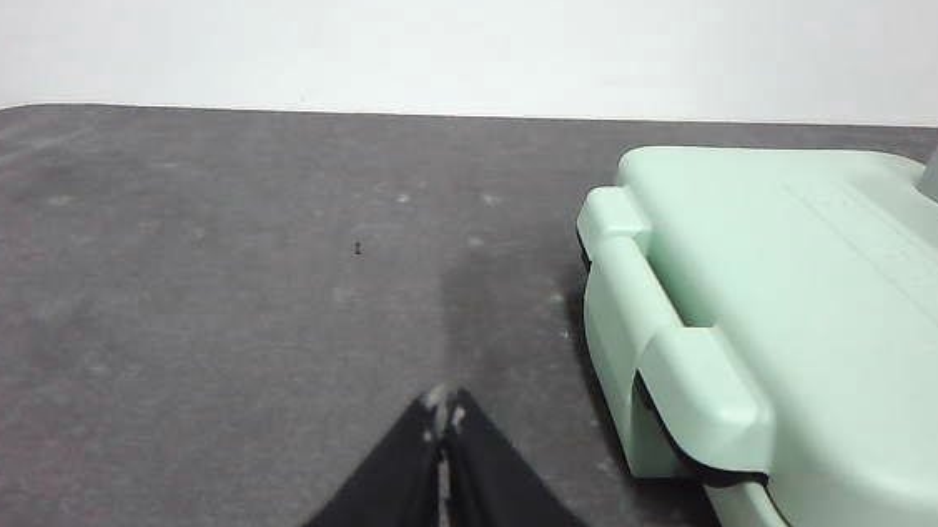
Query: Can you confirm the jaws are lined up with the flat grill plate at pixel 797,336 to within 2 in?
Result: Nope
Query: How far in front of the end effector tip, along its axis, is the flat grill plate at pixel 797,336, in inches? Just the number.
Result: 4.5
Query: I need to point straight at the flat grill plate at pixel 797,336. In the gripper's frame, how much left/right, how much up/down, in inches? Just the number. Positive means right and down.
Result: (4.5, 1.8)
